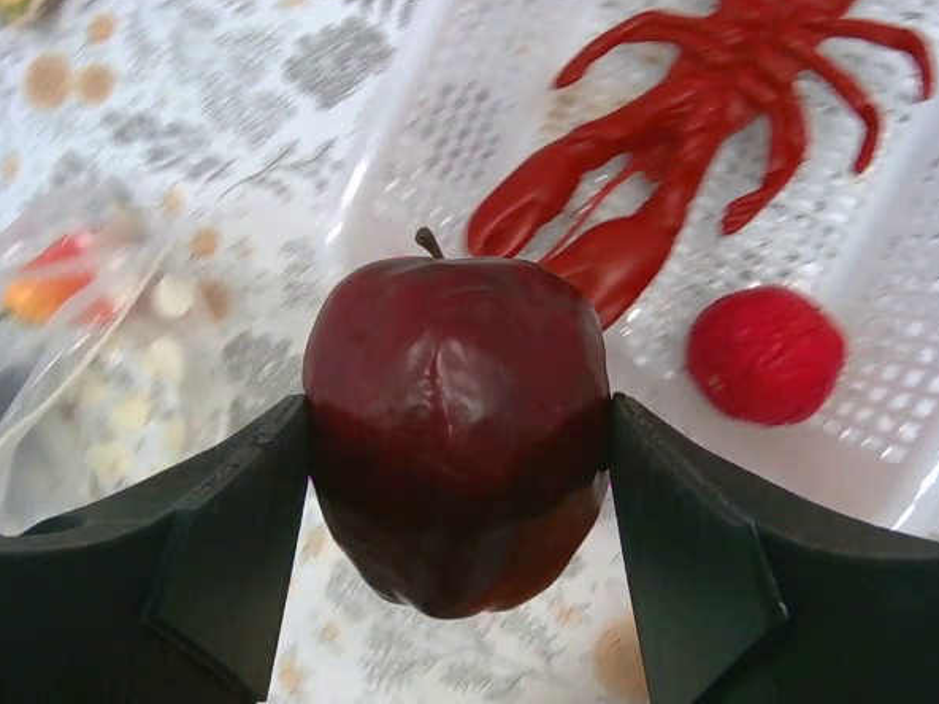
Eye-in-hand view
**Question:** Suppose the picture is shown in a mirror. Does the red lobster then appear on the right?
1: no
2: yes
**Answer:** 1

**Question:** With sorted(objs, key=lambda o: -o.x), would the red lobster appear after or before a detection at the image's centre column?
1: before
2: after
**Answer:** 1

